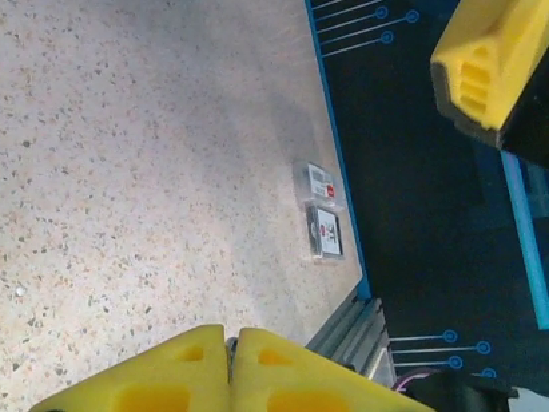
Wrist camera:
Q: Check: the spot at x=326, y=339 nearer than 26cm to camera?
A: No.
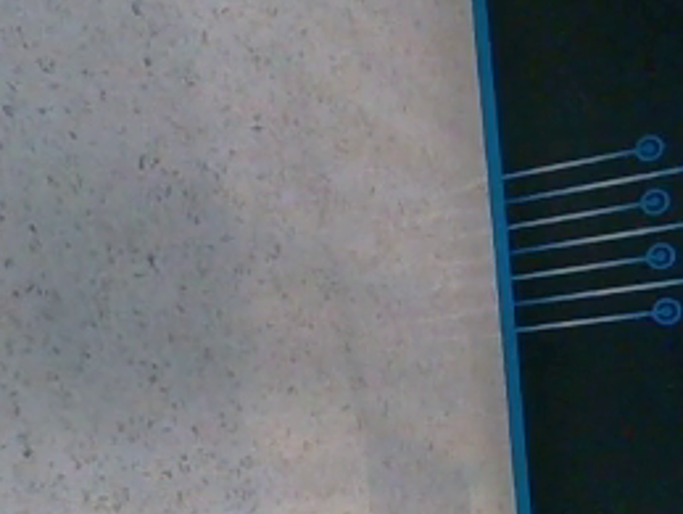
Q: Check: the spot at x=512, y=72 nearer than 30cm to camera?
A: No.
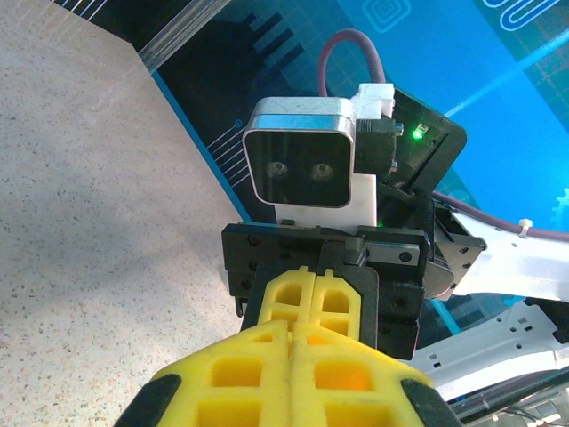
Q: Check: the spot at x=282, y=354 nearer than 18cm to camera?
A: Yes.
